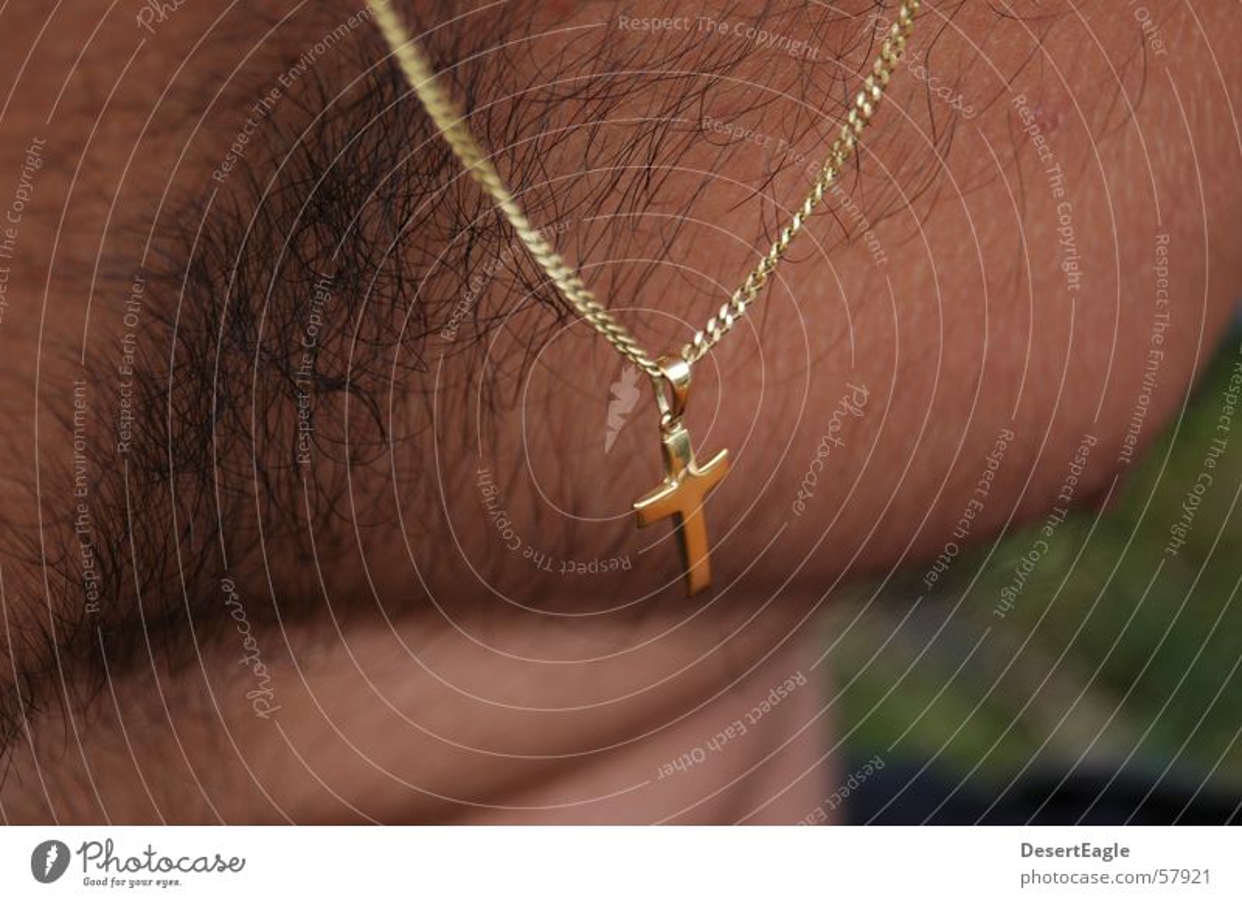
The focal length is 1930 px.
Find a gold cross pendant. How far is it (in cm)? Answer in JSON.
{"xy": [683, 478], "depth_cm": 20.2}
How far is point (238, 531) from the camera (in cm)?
20.5
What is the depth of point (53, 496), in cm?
19.9
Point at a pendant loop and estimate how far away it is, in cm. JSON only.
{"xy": [671, 388], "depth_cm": 20.5}
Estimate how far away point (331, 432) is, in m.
0.20
